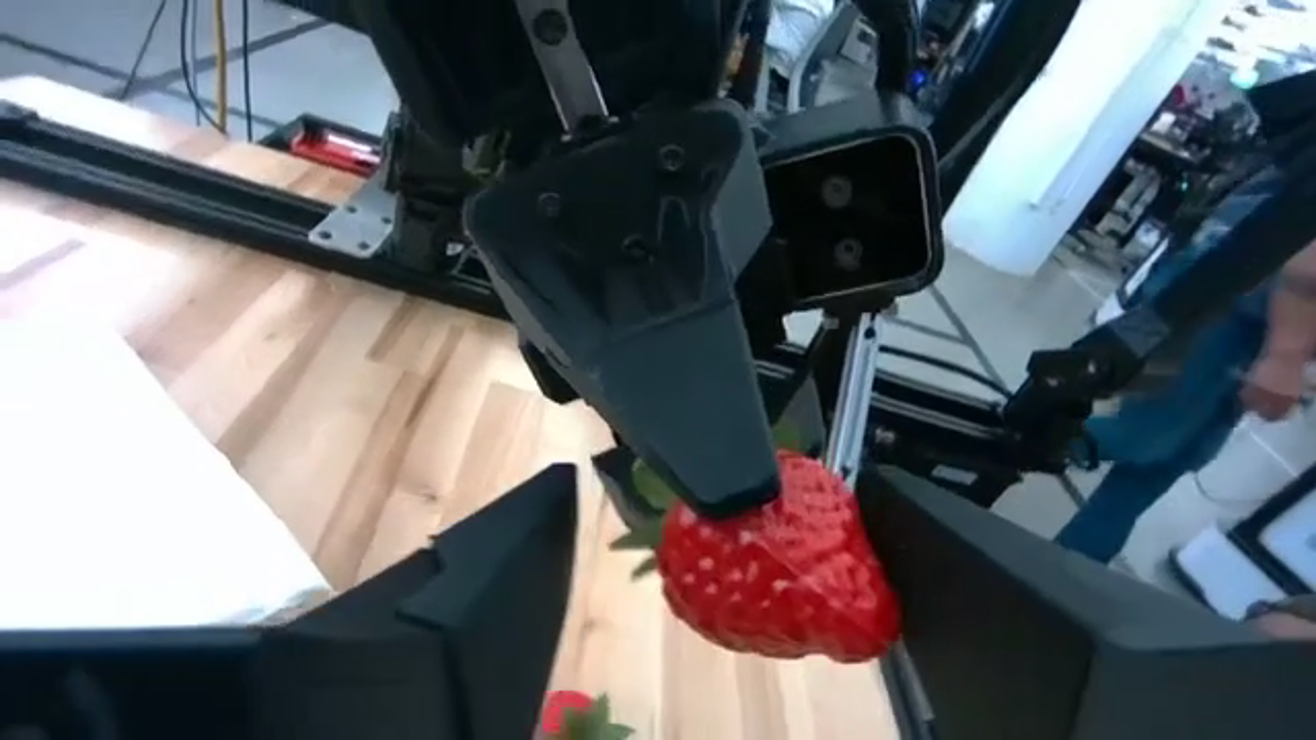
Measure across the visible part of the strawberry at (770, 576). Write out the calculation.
Actual size ~ 2.9 cm
Edge pixels: (676, 614), (867, 538)
Size in the image = sqrt((867 - 676)**2 + (614 - 538)**2) = 206 px
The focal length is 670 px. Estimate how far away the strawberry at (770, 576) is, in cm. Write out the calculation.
Distance = focal length * actual size / size in the image = 670 * 2.9 / 206 = 9.4 cm
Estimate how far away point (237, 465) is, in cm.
36.5
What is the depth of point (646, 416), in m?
0.10
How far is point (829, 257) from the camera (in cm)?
18.3
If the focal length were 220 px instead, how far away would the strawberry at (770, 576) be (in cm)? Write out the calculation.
Distance = focal length * actual size / size in the image = 220 * 2.9 / 206 = 3.1 cm
